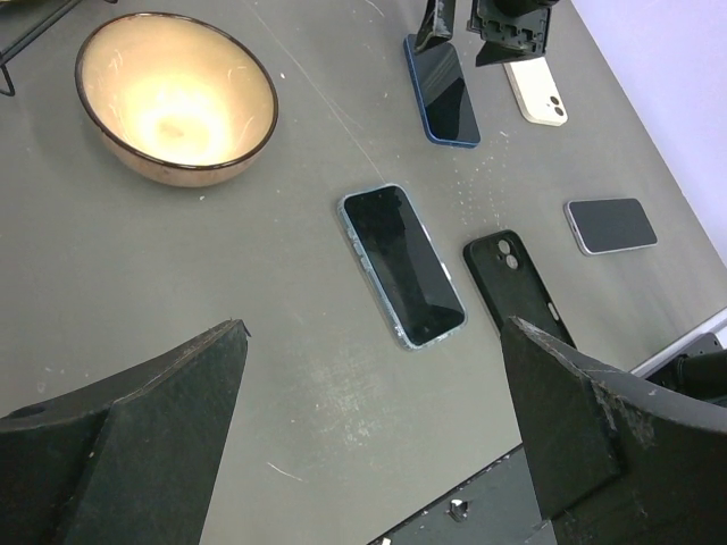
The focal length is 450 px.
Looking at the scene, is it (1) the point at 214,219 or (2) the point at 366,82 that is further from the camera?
(2) the point at 366,82

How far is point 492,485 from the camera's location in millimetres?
368

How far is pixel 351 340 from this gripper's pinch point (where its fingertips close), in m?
0.22

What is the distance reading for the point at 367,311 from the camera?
0.38m

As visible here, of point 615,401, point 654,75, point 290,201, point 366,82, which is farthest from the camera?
point 654,75

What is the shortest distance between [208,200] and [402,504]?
0.28 meters

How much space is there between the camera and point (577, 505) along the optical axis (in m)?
0.09

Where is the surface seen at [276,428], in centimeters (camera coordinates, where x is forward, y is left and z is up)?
(31.4, 6.6, -11.0)

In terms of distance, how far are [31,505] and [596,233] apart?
58.5cm

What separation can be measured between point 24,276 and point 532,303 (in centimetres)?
42.6

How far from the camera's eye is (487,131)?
53.0 cm

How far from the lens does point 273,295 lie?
346 millimetres

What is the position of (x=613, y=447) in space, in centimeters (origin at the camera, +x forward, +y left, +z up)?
(7.9, -4.4, -3.2)

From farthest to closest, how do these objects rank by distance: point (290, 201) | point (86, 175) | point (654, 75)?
point (654, 75) → point (290, 201) → point (86, 175)

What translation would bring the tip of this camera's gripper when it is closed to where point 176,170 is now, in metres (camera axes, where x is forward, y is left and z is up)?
(0.133, 0.124, 0.085)

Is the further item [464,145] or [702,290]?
[702,290]

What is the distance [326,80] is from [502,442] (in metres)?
0.39

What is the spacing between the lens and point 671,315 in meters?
0.56

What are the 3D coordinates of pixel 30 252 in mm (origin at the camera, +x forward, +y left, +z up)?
(287, 222, 14)

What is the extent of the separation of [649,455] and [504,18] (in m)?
0.44

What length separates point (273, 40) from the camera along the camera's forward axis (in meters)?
0.44

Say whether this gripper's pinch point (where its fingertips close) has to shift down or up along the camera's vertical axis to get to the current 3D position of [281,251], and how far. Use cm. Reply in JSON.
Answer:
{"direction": "up", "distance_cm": 3.7}

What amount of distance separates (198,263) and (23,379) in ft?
0.41

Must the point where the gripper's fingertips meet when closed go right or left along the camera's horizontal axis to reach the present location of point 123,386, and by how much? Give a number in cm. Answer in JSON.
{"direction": "left", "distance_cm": 5.1}

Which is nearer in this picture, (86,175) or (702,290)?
(86,175)

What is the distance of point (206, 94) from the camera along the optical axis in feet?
1.15

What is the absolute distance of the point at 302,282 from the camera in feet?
1.18
